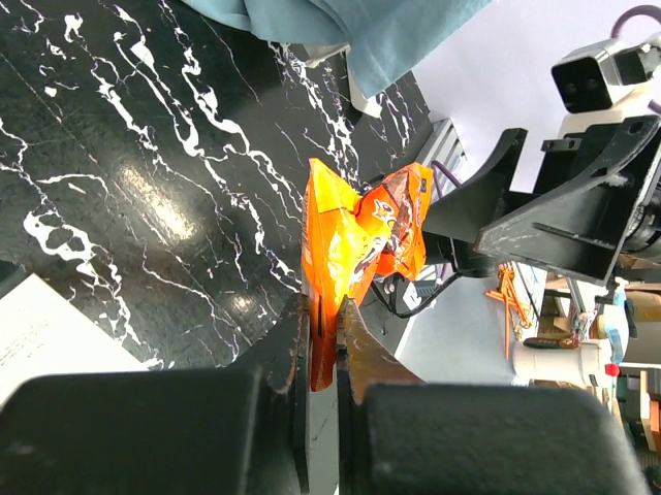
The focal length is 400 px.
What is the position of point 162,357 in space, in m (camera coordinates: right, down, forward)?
(-0.125, 0.079, 0.296)

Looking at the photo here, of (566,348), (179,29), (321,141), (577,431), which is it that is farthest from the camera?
(566,348)

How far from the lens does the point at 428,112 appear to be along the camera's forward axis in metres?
0.680

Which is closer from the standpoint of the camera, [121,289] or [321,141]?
[121,289]

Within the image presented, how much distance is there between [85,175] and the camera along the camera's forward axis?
27.2 centimetres

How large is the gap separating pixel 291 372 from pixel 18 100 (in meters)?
0.279

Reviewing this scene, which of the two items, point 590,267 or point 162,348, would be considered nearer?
point 590,267

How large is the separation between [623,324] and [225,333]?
8.713 ft

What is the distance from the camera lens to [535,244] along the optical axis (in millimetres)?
238

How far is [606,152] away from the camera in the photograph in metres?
0.235

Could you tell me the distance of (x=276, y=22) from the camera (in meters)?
0.372

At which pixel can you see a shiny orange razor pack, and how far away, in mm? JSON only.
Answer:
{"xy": [356, 232], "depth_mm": 137}

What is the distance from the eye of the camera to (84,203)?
269 millimetres

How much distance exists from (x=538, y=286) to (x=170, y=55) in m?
0.960

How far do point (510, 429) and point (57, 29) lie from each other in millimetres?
352

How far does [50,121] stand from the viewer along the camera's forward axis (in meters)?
0.260

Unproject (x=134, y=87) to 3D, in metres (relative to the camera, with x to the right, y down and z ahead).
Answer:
(-0.151, -0.126, 0.305)

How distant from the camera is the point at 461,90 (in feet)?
2.278
